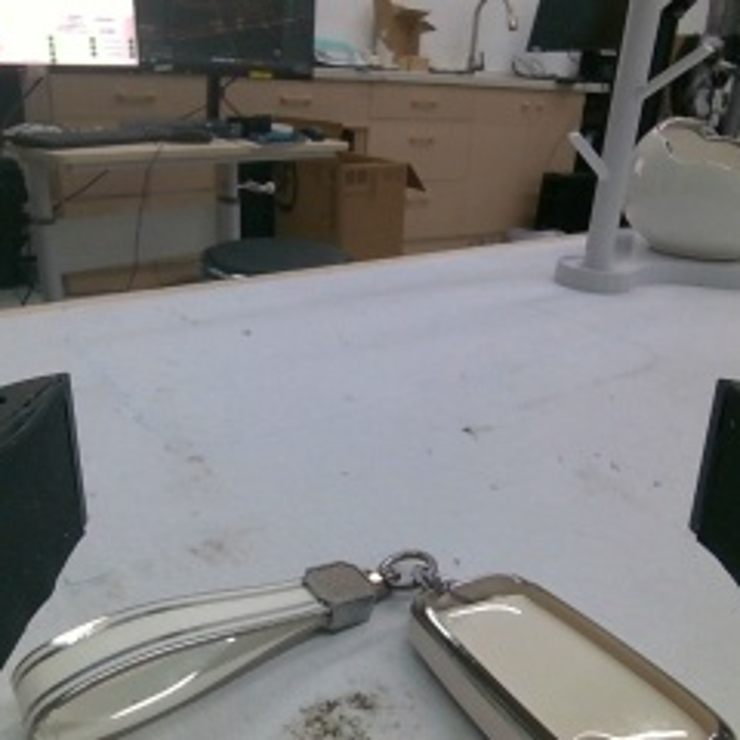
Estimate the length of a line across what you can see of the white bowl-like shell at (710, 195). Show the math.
Real span: about 10.3 cm
Endpoints: (683, 254), (735, 142)
Span in the image = sqrt((735 - 683)^2 + (254 - 142)^2) = 123 px
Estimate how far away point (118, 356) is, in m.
0.349
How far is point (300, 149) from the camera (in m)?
1.629
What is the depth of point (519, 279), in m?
0.519
